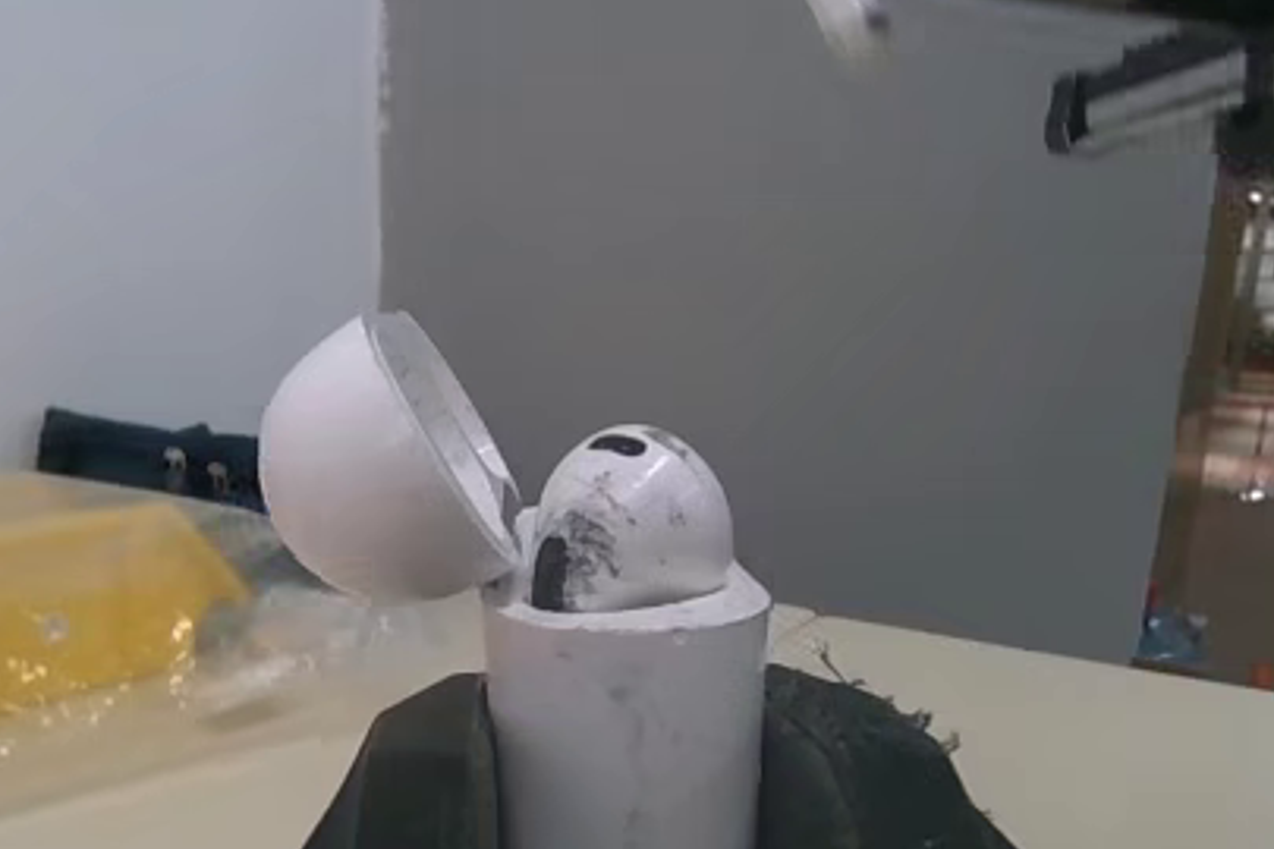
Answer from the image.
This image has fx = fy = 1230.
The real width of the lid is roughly 1.6 cm.
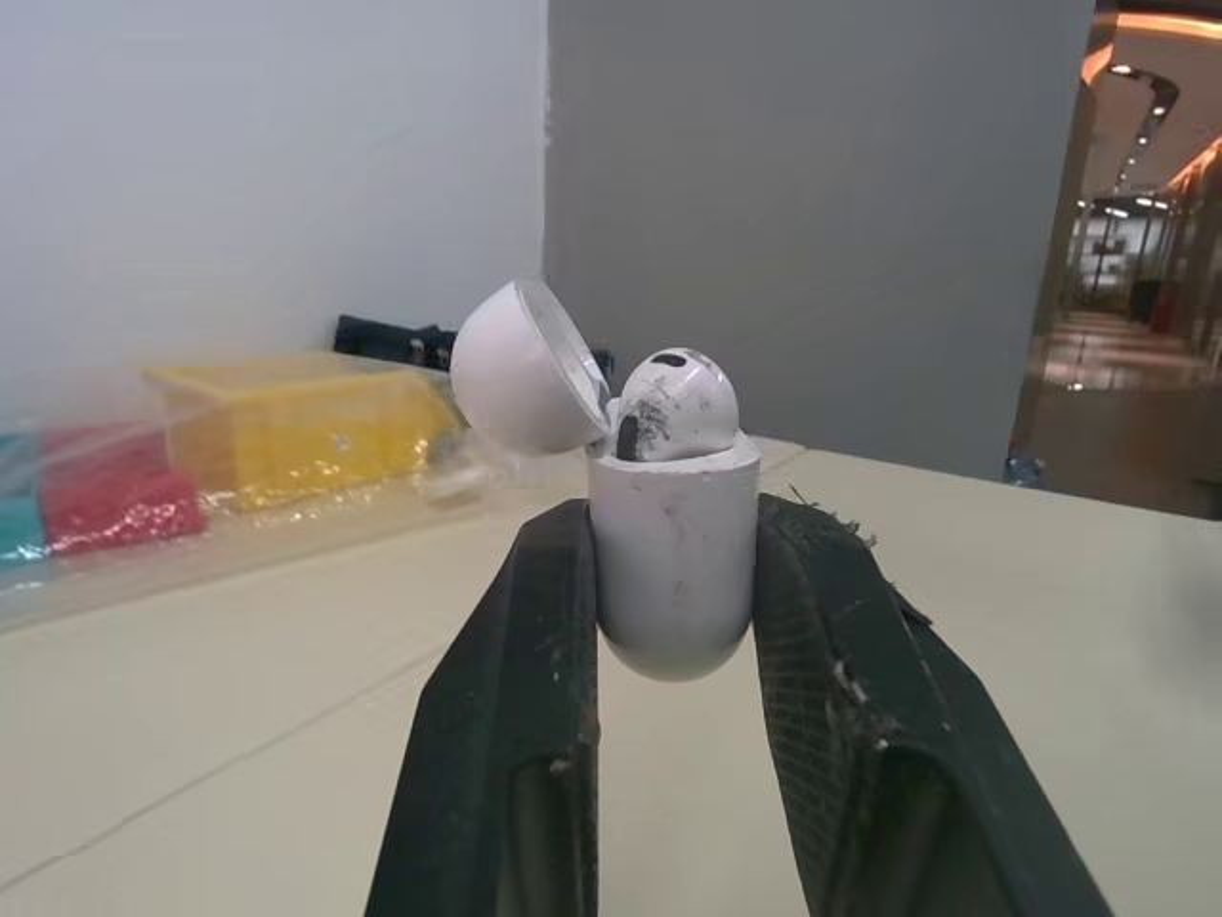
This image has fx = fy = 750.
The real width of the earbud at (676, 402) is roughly 1.3 cm.
